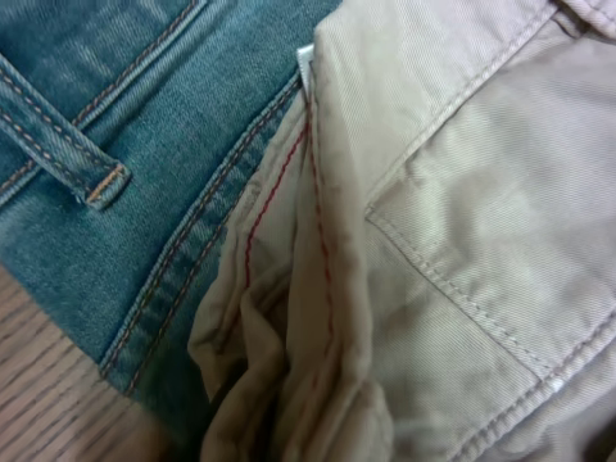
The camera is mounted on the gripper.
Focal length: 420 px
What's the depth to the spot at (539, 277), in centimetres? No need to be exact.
9 cm.
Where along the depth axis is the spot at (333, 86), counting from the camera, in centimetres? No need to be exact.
10 cm.
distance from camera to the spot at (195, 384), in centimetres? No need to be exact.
10 cm.
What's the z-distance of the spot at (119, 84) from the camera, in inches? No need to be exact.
4 in.
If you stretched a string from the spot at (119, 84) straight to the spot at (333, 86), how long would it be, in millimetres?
51 mm.
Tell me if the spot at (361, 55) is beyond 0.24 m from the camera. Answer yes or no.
No.
